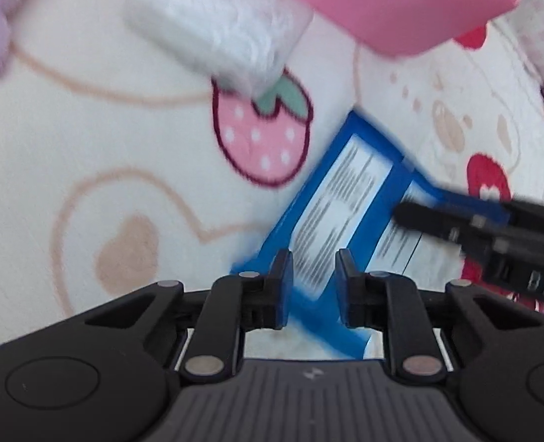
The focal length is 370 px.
how much farther is point (x=497, y=92) compared to point (x=377, y=387)
=> approximately 0.252 meters
how much farther is point (x=531, y=69) compared to point (x=191, y=211)
=> approximately 0.194 meters
how much farther is point (x=422, y=88) compared to point (x=130, y=230)
=> approximately 0.098 meters
